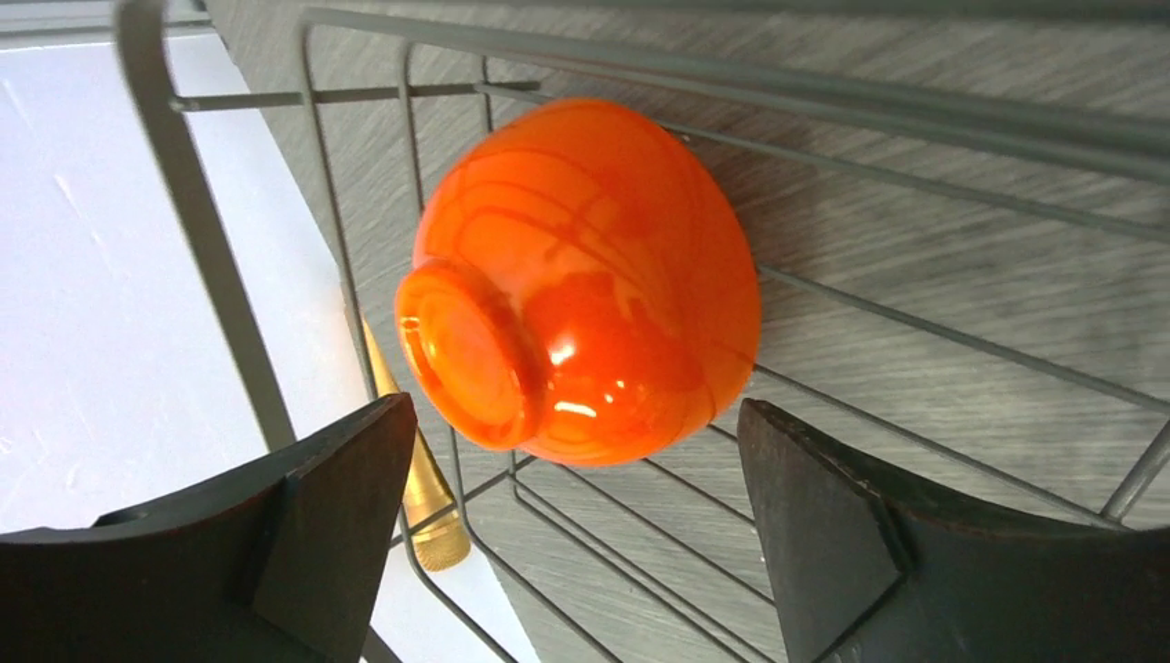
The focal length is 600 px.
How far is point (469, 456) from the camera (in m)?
0.371
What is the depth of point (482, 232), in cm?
14.0
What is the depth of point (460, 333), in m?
0.146
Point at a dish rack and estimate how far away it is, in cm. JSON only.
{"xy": [1069, 138], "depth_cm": 11.7}
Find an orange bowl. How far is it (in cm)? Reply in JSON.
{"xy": [578, 303], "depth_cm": 13.4}
